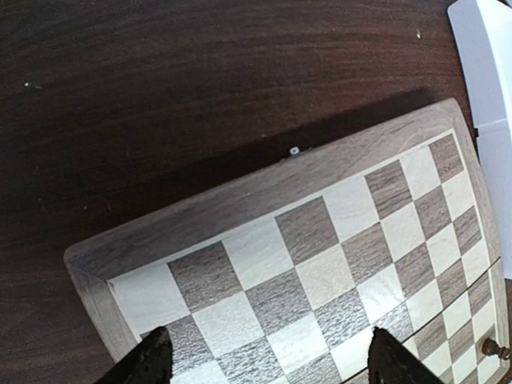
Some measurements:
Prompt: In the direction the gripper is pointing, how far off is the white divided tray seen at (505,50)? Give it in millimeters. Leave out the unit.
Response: 243

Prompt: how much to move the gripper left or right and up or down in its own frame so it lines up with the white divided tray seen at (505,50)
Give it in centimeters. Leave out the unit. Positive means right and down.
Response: [26.3, -11.2]

